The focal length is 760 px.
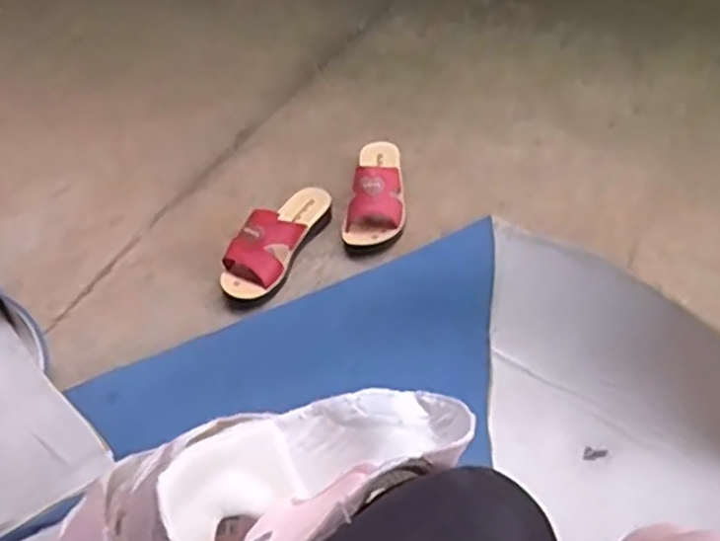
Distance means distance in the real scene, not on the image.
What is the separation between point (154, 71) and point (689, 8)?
1.009 meters

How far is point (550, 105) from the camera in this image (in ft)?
4.153

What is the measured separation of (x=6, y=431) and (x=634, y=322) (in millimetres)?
759

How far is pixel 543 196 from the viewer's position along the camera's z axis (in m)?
1.124

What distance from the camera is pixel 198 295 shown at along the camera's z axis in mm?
1049

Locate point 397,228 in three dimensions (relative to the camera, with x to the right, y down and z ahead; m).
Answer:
(0.054, -0.059, 1.081)

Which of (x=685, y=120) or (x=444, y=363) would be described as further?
(x=685, y=120)

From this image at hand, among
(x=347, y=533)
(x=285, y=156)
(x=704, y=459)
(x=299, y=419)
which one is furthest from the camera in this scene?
(x=285, y=156)

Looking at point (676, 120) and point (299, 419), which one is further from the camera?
point (676, 120)

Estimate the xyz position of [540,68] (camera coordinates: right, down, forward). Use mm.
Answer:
(316, -354, 1338)

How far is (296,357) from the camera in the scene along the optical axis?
3.087ft

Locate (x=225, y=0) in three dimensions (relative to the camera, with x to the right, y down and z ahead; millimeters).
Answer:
(-282, -564, 1595)

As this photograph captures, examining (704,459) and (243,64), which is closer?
(704,459)

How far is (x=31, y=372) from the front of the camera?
3.161 ft

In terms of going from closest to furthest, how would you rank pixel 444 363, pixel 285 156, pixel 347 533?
pixel 347 533
pixel 444 363
pixel 285 156

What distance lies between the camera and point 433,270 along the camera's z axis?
0.963m

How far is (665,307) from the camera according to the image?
33.67 inches

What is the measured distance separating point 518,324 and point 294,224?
0.349m

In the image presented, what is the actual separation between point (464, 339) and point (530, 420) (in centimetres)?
12.5

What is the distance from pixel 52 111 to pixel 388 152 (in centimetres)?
62.7

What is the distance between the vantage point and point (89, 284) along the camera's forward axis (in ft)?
3.593

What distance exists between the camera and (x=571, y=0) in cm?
147.0

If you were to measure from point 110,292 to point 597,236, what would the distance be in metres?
0.689
